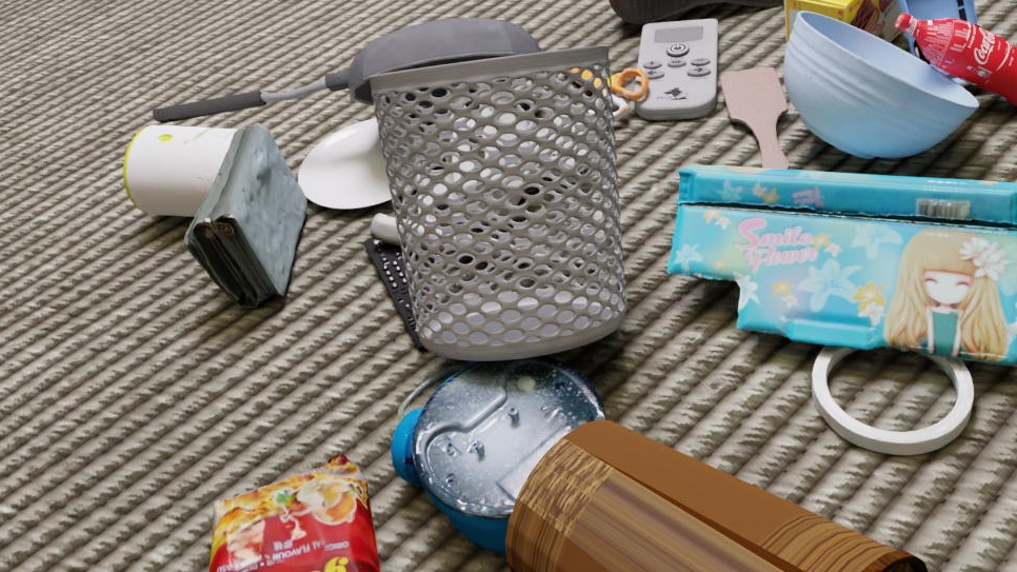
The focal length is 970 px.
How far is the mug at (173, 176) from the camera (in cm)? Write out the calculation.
Edges: (125, 155), (226, 155)
True span across the line of sight ~ 9.1 cm
Span in pixels = 226 - 125 = 101 px
Depth = focal length * true span / span in pixels = 970 * 9.1 / 101 = 87.4 cm
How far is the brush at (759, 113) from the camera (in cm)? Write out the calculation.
Edges: (749, 68), (777, 169)
True span across the line of sight ~ 8.9 cm
Span in pixels = sqrt((777 - 749)**2 + (169 - 68)**2) = 105 px
Depth = focal length * true span / span in pixels = 970 * 8.9 / 105 = 82.2 cm
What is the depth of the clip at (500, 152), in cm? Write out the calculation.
Edges: (393, 152), (607, 152)
True span across the line of sight ~ 17.9 cm
Span in pixels = 607 - 393 = 214 px
Depth = focal length * true span / span in pixels = 970 * 17.9 / 214 = 81.1 cm
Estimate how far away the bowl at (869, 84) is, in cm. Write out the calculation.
Edges: (791, 27), (975, 111)
True span across the line of sight ~ 15.8 cm
Span in pixels = sqrt((975 - 791)**2 + (111 - 27)**2) = 202 px
Depth = focal length * true span / span in pixels = 970 * 15.8 / 202 = 75.9 cm
